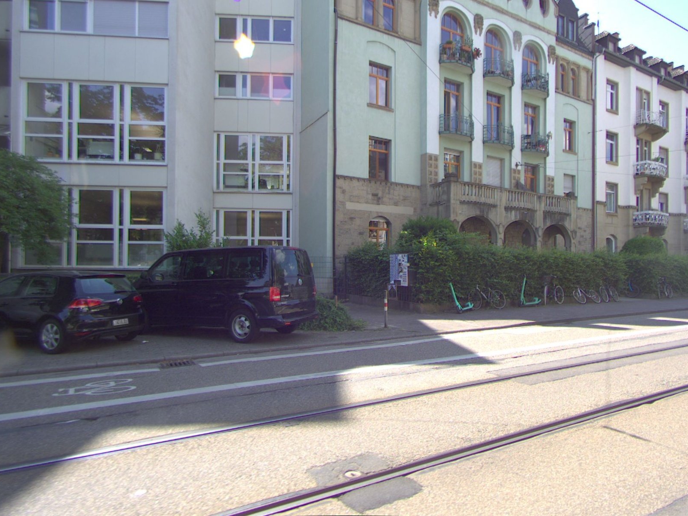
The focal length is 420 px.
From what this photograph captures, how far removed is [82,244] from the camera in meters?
15.8

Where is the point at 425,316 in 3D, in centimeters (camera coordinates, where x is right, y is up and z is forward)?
(235, -161, 1215)

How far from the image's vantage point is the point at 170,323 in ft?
36.5

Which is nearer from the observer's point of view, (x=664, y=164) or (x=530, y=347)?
(x=530, y=347)

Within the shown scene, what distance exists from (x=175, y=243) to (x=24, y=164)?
190 inches

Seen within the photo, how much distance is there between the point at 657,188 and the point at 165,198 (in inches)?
1448

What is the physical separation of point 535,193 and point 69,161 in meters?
21.5

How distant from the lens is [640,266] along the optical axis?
21.0 m

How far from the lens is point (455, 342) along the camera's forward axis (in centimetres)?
850

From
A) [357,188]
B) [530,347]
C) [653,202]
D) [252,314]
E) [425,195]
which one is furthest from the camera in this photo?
[653,202]

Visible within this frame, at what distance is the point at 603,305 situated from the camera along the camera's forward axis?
15.1 metres

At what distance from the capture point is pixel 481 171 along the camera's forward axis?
75.6ft

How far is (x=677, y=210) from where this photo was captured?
34.3 m

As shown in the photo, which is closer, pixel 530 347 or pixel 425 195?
pixel 530 347

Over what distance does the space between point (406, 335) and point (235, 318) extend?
3802 mm

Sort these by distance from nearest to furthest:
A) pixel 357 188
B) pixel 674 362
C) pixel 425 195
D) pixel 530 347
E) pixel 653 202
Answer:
pixel 674 362
pixel 530 347
pixel 357 188
pixel 425 195
pixel 653 202

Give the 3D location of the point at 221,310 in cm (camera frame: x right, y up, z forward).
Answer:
(-254, -105, 882)

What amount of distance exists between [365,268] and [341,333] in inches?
283

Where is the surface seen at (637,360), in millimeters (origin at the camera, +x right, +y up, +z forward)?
(4618, -1551, 6571)

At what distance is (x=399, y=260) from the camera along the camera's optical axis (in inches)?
540

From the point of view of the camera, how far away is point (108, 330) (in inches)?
317

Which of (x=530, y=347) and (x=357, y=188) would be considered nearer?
(x=530, y=347)

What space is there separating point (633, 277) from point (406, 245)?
14675 mm
